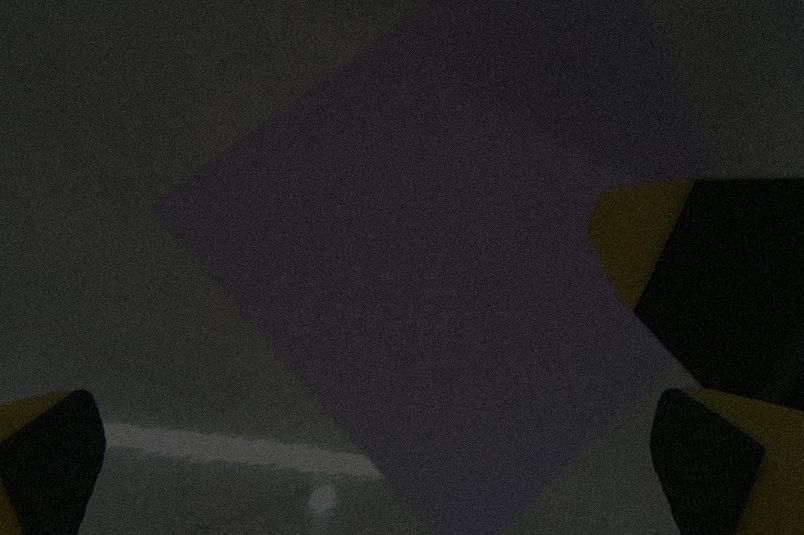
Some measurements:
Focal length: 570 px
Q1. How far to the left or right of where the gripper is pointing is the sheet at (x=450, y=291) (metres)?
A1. right: 0.030 m

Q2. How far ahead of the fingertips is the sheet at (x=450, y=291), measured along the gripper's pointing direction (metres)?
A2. 0.110 m

